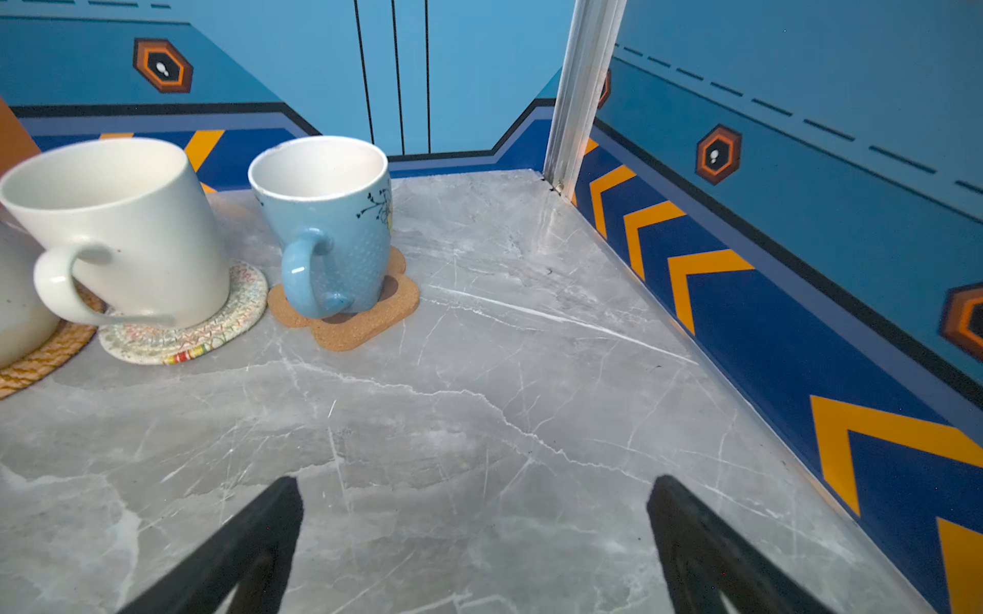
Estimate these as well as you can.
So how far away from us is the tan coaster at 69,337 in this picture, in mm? I'd say 240 millimetres.
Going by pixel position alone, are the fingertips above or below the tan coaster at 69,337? The fingertips appear below the tan coaster at 69,337 in the photo.
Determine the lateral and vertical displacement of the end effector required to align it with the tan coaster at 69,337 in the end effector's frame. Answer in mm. It's 282 millimetres left and 44 millimetres down.
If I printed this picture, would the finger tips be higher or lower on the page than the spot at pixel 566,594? In the picture, the finger tips appear higher than the spot at pixel 566,594.
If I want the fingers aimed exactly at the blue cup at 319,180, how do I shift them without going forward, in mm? Slide 113 millimetres left and 46 millimetres up.
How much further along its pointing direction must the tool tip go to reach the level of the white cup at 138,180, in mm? Estimated 180 millimetres.
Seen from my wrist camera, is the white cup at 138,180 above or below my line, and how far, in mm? That's 49 millimetres up, gripper frame.
